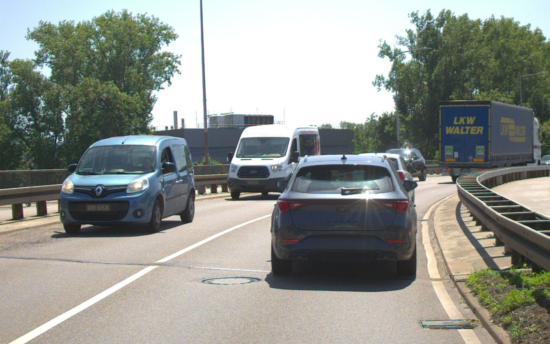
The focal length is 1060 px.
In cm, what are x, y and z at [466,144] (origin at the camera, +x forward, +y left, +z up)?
(5178, -937, 135)

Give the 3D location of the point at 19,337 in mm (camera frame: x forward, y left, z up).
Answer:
(8747, 2103, -1354)

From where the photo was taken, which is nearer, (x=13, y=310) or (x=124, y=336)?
(x=124, y=336)

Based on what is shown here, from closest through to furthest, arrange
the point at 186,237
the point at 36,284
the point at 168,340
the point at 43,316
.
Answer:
the point at 168,340, the point at 43,316, the point at 36,284, the point at 186,237

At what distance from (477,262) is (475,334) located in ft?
15.1

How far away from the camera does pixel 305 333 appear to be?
9.02 meters

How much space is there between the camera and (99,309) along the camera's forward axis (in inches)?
411

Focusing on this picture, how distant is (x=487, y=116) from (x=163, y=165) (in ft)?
108

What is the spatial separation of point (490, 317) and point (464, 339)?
839 millimetres

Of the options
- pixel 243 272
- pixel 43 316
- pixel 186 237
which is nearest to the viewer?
pixel 43 316

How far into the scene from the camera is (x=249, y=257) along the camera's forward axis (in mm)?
15193

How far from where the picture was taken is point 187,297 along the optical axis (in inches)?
443

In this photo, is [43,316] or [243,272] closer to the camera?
[43,316]

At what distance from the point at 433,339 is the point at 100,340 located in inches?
107

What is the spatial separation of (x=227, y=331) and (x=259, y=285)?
3.21 metres

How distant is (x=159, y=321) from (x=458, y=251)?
650 cm

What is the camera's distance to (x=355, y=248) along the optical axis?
11.5 meters

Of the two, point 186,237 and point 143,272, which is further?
point 186,237

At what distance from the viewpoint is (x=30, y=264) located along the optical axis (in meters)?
14.2

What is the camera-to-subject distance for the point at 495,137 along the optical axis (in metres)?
50.9

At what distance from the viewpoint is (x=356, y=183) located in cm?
1168

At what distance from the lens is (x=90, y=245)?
17.0 meters

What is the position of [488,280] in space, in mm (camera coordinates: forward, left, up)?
(11418, -2297, -1153)
